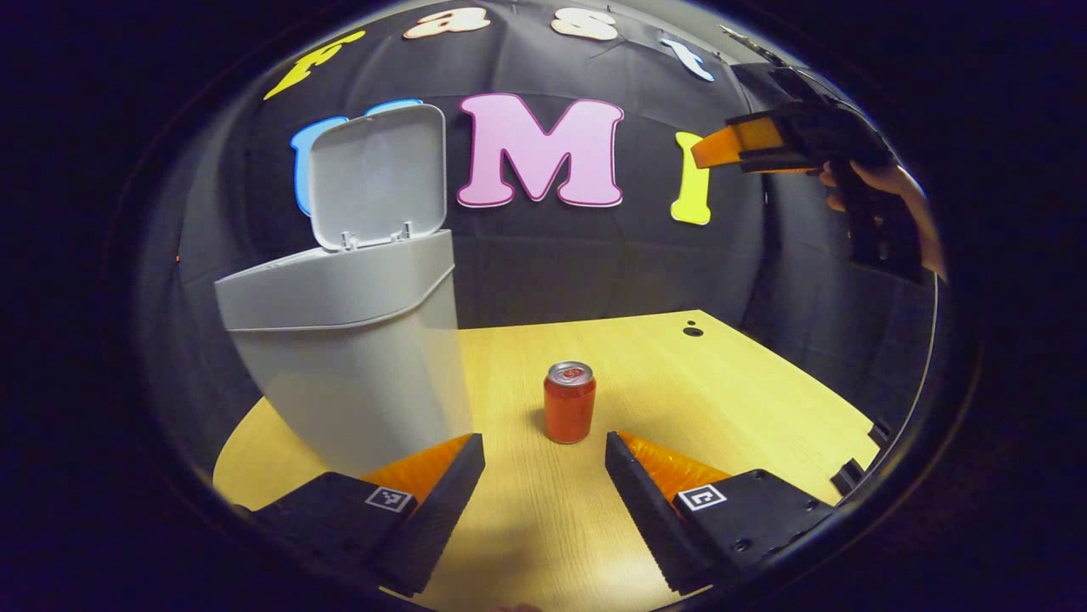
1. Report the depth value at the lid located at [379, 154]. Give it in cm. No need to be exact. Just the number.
22
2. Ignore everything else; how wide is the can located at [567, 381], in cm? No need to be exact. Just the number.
6
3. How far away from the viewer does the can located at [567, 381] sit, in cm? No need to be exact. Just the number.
30
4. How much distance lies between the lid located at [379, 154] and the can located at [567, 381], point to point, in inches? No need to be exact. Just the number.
15
